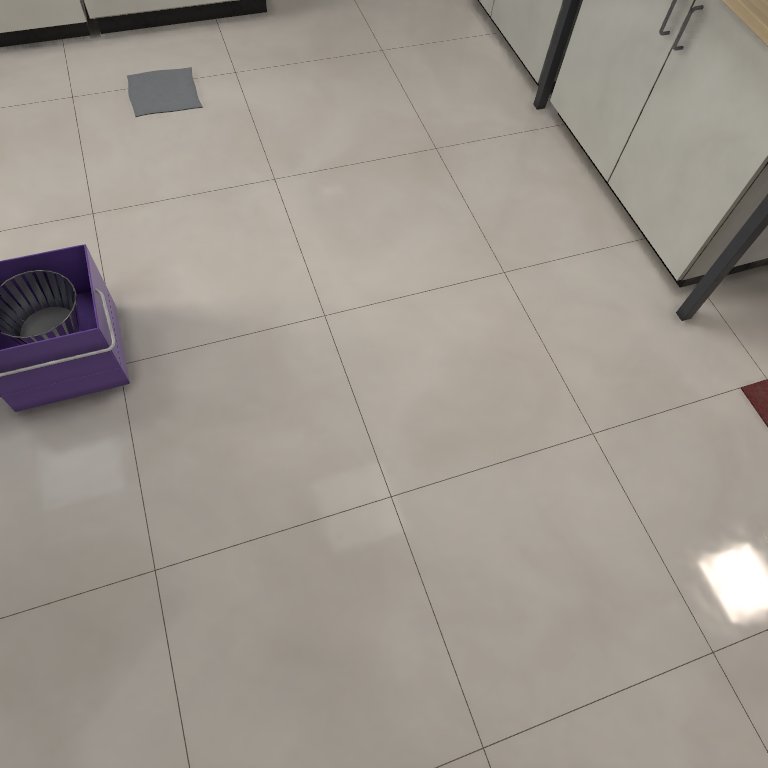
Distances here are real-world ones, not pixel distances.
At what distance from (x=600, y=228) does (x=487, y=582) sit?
4.216 feet

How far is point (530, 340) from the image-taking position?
1.937 metres

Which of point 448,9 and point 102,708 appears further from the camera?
point 448,9

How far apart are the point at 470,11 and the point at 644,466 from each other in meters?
2.137

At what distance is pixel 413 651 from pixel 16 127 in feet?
7.130

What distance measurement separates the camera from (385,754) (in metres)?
1.374

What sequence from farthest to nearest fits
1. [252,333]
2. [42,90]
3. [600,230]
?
[42,90], [600,230], [252,333]

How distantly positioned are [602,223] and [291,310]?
3.649 feet

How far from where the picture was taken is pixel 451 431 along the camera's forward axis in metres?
1.767

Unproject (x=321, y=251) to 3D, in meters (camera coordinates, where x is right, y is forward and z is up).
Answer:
(-0.200, 2.057, 0.425)

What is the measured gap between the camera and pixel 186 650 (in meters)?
1.450

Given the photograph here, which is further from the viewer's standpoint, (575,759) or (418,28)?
(418,28)

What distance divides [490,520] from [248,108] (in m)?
1.736

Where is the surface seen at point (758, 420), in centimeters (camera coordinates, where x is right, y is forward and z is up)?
(108.0, 184.9, -10.5)

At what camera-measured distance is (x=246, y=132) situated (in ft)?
7.580

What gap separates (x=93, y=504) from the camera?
1602mm

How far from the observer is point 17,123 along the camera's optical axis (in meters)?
2.257

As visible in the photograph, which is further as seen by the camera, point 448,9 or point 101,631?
point 448,9

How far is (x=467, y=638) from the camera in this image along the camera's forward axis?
150.2 cm

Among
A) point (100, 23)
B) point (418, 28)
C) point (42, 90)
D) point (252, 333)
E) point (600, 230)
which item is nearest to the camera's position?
point (252, 333)

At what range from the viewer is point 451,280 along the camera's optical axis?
203.2 cm

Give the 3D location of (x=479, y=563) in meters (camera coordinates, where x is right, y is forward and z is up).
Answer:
(0.237, 1.591, -0.445)

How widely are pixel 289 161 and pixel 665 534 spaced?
1686mm
